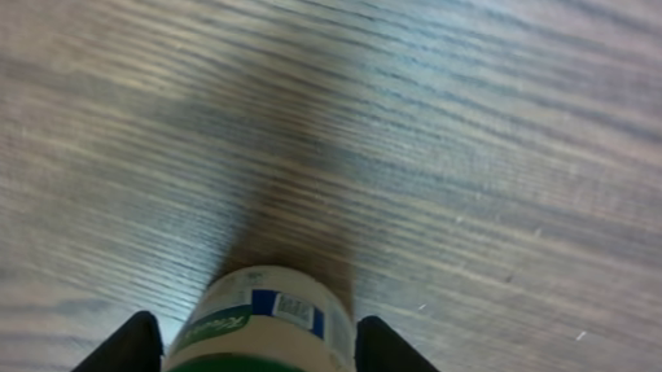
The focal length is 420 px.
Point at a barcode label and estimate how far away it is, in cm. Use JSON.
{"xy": [292, 309], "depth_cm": 12.8}
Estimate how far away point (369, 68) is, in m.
0.150
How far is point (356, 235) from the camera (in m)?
0.163
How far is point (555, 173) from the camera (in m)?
0.149
